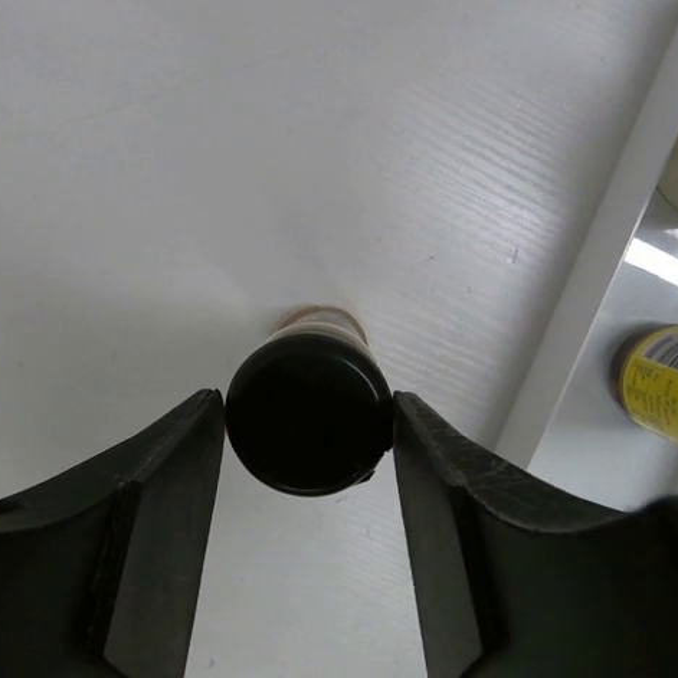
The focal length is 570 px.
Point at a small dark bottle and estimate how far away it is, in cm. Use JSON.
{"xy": [310, 418], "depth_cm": 13.1}
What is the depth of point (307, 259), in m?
0.232
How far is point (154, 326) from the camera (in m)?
0.238
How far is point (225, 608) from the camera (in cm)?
25.4
